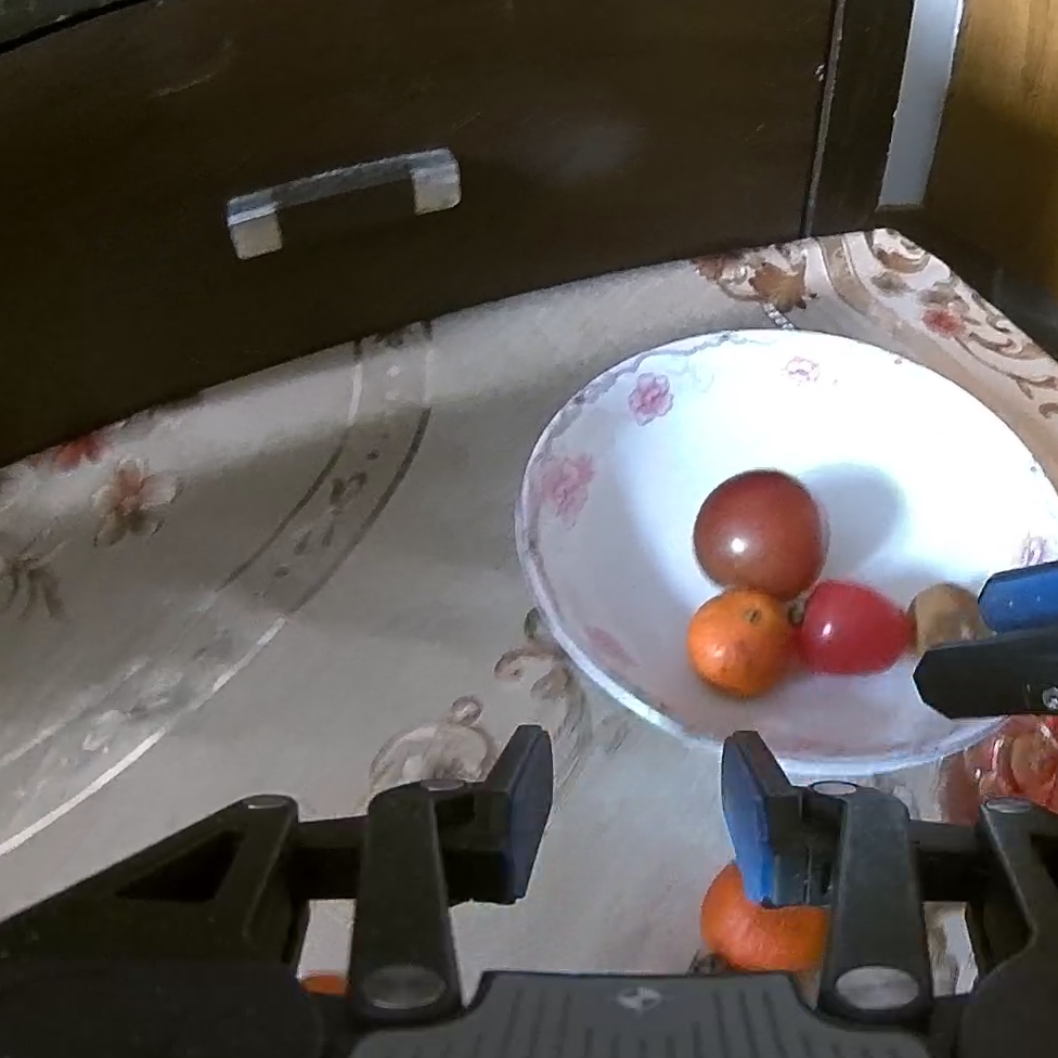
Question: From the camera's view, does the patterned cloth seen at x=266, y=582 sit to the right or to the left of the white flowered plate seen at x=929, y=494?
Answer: left

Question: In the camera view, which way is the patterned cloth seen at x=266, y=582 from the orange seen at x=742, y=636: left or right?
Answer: left

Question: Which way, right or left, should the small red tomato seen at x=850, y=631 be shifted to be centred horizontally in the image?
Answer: left

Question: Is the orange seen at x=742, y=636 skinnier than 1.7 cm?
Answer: no

